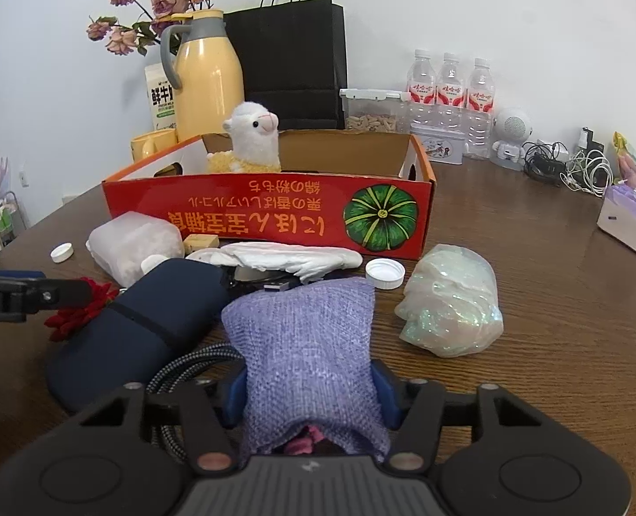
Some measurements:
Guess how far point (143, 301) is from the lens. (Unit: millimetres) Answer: 189 millimetres
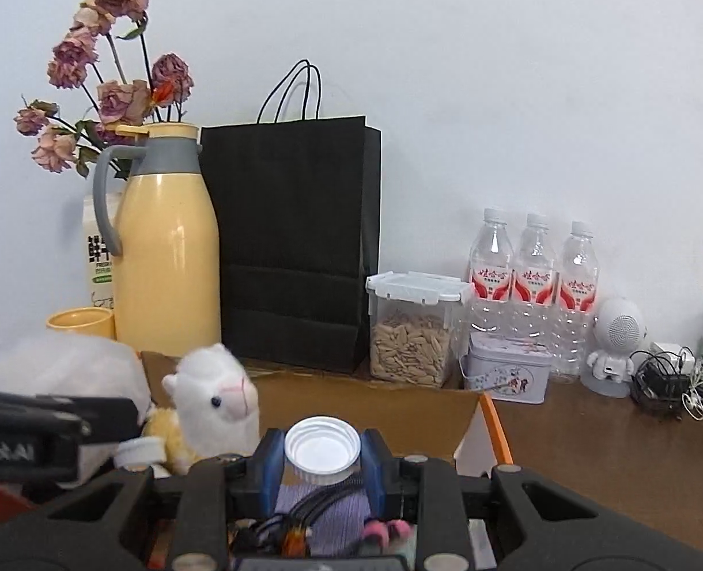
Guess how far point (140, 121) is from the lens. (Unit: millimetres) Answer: 506 millimetres
